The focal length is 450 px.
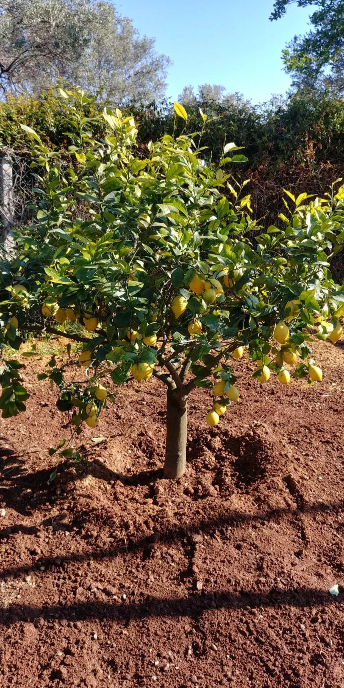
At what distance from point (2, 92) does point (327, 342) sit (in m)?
13.1

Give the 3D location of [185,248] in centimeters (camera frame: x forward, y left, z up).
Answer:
(138, -4, 29)

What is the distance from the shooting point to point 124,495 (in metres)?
2.26

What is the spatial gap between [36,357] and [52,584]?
116 inches

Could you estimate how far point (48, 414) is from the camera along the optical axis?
10.7 ft

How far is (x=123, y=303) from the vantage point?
54.3 inches

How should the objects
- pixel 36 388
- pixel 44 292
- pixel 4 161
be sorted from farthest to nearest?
pixel 4 161, pixel 36 388, pixel 44 292

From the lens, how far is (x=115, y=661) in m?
1.53

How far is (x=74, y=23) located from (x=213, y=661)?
15867 mm

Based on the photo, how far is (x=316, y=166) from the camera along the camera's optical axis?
20.1 feet

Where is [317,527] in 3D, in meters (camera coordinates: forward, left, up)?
(2.11, -0.68, -0.86)

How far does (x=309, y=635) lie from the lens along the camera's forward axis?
1621 mm

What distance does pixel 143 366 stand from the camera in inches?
49.4

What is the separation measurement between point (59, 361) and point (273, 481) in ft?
8.77

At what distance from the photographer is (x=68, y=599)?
1731 mm

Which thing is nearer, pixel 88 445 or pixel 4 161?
pixel 88 445

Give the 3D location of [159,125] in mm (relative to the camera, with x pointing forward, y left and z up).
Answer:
(5656, 158, 2760)

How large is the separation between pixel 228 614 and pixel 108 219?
4.95 feet

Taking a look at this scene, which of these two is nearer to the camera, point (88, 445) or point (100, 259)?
point (100, 259)

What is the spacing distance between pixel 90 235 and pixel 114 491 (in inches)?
52.5

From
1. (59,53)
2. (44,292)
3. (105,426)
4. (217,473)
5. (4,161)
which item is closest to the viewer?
(44,292)

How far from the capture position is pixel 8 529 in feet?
6.70

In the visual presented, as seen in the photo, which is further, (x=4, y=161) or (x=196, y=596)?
(x=4, y=161)
